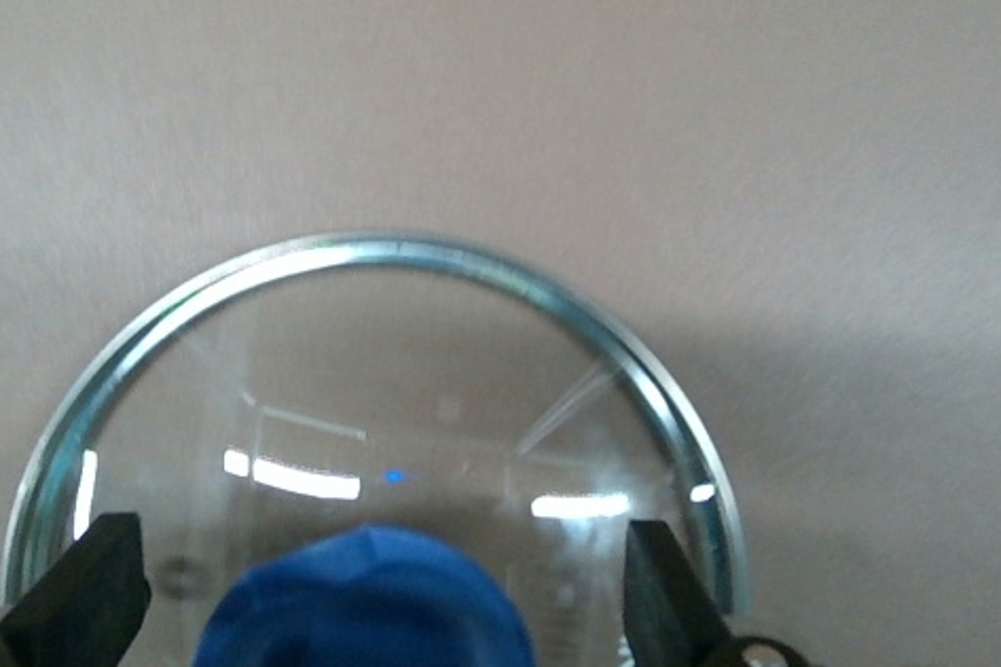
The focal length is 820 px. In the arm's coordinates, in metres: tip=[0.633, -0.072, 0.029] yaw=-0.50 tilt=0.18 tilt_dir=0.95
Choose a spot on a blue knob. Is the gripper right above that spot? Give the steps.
Blue knob: at (365, 651)
Spot straight below the gripper: (384, 567)
Gap right in the image ≈ -0.002 m
Gap up in the image ≈ -0.010 m
Image right, in the arm's axes = (cos(yaw), sin(yaw)) = (cos(-0.50), sin(-0.50)) = (0.878, -0.479)
Image up, in the arm's axes = (-sin(yaw), cos(yaw)) = (0.479, 0.878)
Move = gap right × image right + gap up × image up = -0.002 × (0.878, -0.479) + (-0.010) × (0.479, 0.878) = (-0.007, -0.008) m
Goal = tip + move = (0.633, -0.072) + (-0.007, -0.008) = (0.626, -0.080) m
Length of the move = √((-0.007)² + (-0.008)²) = 0.011 m
Lined up (within 0.02 m)? 0.011 < 0.02, so yes
